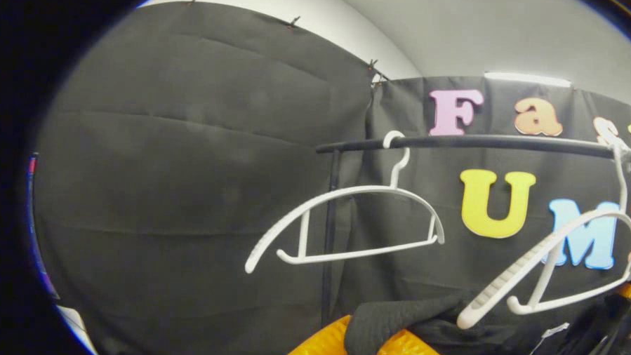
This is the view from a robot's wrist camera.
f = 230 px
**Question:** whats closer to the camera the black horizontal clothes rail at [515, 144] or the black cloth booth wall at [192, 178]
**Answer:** The black horizontal clothes rail.

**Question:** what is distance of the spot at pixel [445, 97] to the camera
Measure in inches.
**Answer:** 41.6 in.

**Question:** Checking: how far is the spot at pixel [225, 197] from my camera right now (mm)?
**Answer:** 732 mm.

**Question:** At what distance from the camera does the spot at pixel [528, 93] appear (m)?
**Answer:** 0.691 m.

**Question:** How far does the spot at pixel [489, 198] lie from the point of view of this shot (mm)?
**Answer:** 698 mm.

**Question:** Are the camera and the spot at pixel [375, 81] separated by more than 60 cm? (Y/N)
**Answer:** Y.

